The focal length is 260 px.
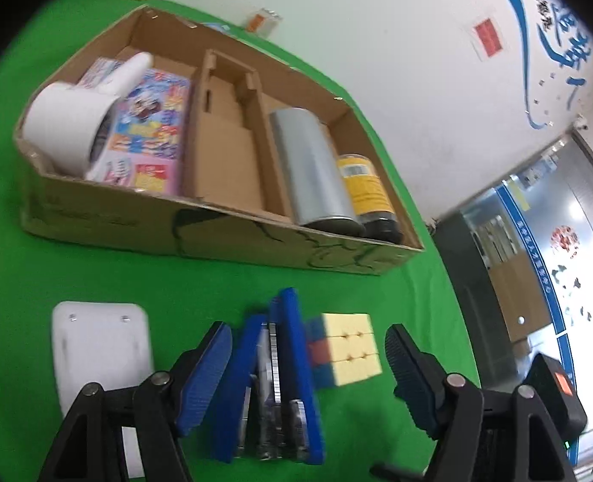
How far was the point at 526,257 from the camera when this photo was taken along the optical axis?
4.997ft

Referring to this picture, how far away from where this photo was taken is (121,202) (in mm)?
119

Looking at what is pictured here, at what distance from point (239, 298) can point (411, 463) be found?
317mm

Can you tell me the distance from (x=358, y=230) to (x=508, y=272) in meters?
2.218

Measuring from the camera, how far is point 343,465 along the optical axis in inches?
7.38

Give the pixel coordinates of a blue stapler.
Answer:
[278, 380]

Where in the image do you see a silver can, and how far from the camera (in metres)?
[310, 169], 0.237 metres

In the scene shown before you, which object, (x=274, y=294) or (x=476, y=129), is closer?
(x=274, y=294)

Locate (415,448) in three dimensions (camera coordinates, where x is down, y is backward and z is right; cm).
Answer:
(28.2, -24.9, 16.0)

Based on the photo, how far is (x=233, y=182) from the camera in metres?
0.209

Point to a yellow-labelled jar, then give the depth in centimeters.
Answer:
(368, 192), 26.9 centimeters

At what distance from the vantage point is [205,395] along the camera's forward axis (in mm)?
78

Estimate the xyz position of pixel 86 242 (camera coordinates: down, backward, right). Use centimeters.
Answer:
(-0.1, -14.2, -14.7)

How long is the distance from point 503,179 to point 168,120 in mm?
2445

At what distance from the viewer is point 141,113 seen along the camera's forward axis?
182 millimetres

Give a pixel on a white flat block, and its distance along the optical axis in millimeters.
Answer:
[101,357], 111 millimeters

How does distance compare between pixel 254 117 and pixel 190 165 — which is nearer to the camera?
pixel 190 165

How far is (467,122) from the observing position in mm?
1176

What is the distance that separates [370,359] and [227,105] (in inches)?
12.02

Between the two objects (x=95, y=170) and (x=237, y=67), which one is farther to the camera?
(x=237, y=67)

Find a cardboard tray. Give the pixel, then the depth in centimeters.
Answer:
[220, 233], 17.3 centimeters

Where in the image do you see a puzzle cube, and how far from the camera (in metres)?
(346, 348), 0.181 metres

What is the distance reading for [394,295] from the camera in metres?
0.366
